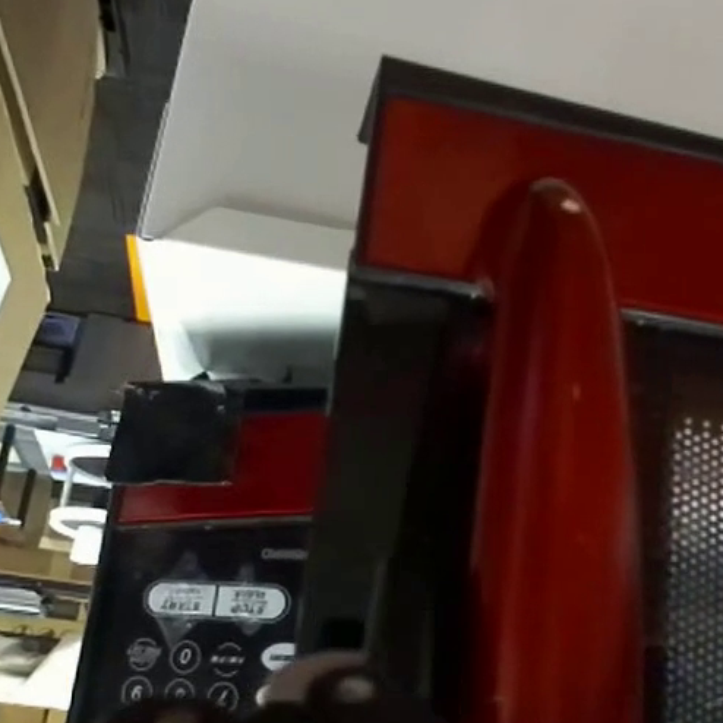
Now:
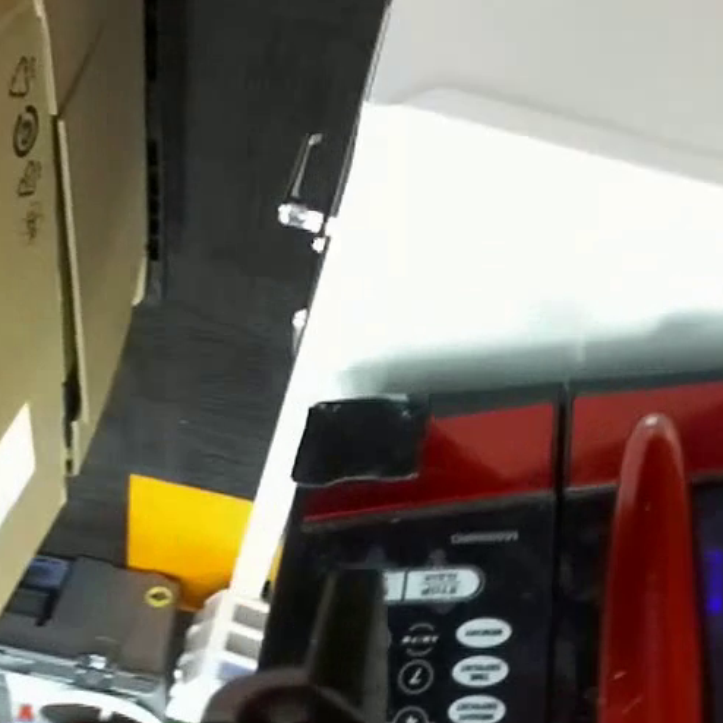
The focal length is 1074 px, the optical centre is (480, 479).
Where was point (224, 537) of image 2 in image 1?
hidden
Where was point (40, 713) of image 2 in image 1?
[71, 464]
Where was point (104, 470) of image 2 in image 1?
[98, 232]
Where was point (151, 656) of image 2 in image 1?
hidden
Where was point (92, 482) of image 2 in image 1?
[88, 244]
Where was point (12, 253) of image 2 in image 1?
out of view
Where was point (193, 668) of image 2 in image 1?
hidden
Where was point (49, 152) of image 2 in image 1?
out of view
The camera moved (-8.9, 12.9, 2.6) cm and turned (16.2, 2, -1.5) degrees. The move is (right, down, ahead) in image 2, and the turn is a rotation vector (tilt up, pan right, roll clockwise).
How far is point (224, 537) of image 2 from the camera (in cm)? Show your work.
Match in image 1: hidden, so can't triangulate
Depth ≈ 267.8 cm
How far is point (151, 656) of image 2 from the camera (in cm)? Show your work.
Match in image 1: hidden, so can't triangulate
Depth ≈ 267.0 cm
